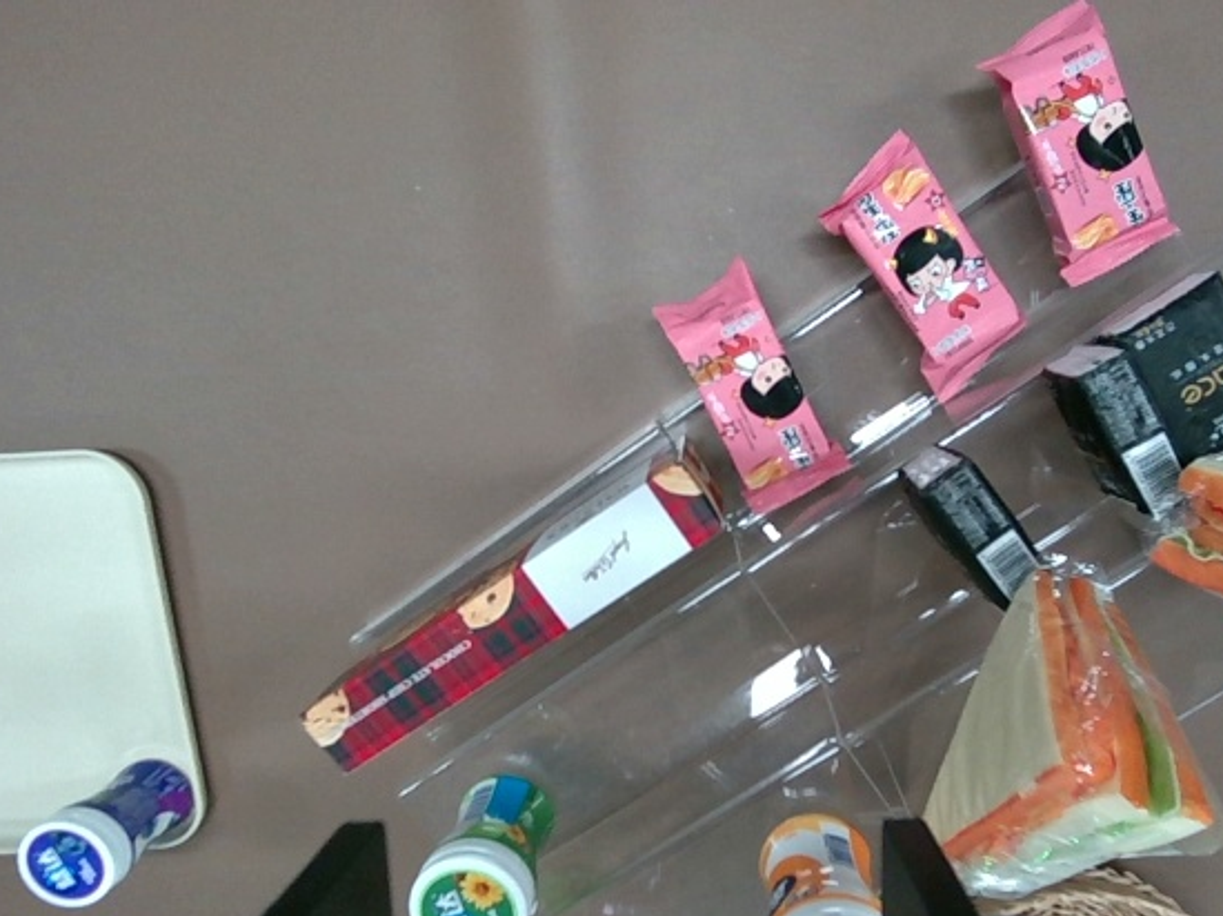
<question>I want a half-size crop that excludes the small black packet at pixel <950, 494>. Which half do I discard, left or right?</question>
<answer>right</answer>
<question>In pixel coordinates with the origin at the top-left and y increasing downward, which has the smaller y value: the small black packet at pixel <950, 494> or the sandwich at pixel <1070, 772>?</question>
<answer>the small black packet</answer>
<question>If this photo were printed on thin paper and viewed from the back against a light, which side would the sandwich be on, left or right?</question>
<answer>left</answer>
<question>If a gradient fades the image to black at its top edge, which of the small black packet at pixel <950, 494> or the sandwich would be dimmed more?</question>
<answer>the small black packet</answer>
